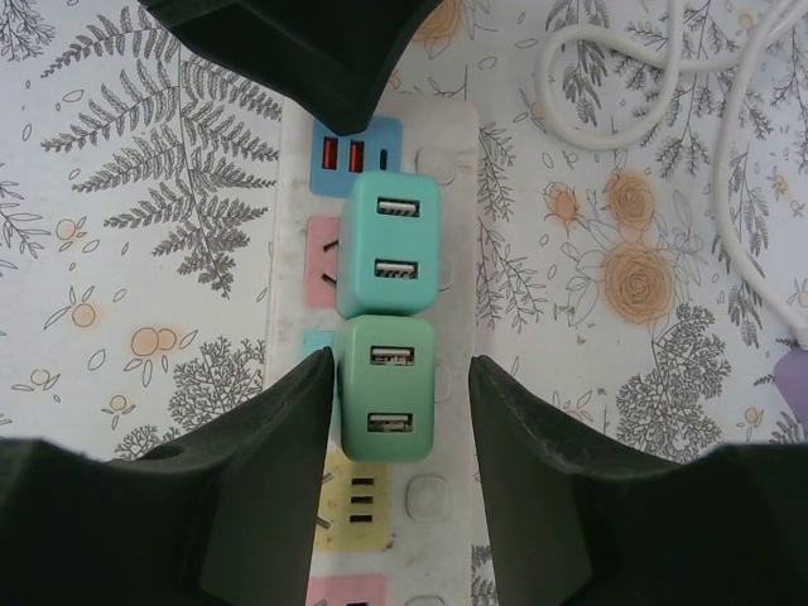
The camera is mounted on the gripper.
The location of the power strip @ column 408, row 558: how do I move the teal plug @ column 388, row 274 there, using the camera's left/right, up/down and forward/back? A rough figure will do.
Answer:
Right 0 inches; down 4 inches; forward 1 inch
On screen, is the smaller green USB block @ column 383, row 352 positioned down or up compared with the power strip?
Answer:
Up
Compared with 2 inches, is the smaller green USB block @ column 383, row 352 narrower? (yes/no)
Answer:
Yes
